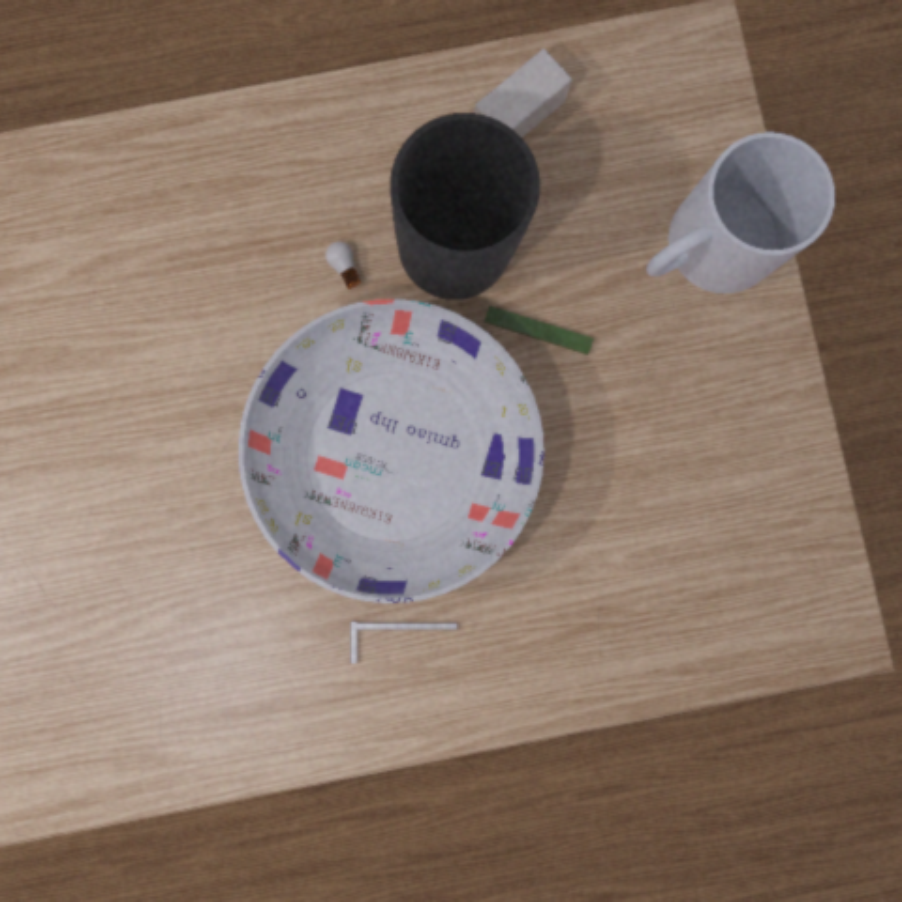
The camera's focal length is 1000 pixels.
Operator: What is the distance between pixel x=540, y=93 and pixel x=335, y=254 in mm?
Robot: 183
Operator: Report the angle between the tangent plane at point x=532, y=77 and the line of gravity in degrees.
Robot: 90
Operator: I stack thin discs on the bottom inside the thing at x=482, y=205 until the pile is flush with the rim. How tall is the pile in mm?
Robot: 114
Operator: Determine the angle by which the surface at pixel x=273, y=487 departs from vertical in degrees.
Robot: 38
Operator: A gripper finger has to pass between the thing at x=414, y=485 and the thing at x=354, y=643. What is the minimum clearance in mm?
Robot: 37
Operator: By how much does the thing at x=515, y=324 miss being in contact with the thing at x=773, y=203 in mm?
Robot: 58
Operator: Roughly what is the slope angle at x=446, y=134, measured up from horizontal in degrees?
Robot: 88
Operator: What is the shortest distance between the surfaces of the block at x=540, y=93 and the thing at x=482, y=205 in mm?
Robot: 31
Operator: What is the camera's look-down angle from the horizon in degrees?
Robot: 84
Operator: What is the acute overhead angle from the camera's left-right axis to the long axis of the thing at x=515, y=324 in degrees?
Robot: 18
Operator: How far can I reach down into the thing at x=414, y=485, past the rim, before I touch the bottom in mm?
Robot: 55
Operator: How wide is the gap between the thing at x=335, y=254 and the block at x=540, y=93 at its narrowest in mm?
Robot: 129
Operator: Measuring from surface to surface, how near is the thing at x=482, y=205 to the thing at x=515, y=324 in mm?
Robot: 11
